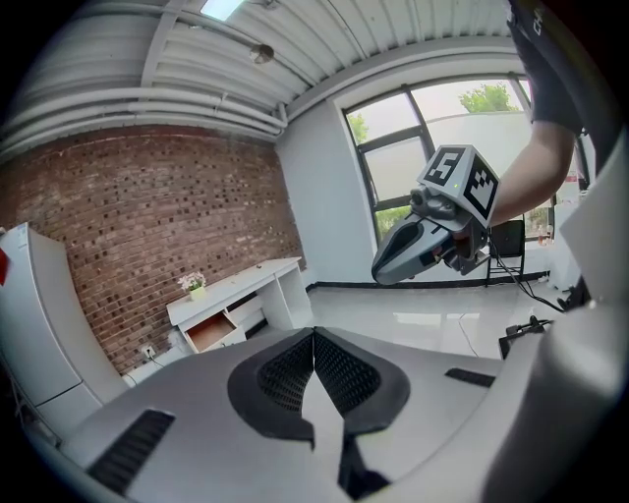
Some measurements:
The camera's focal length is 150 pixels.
less depth (the spot at pixel 198,332 vs the spot at pixel 305,165):
The spot at pixel 198,332
depth of the spot at pixel 380,332:
120 centimeters
the spot at pixel 306,164 camera distance:
200 centimeters
the spot at pixel 372,307 depth:
159 centimeters
estimated depth of the spot at pixel 269,276:
126 centimeters
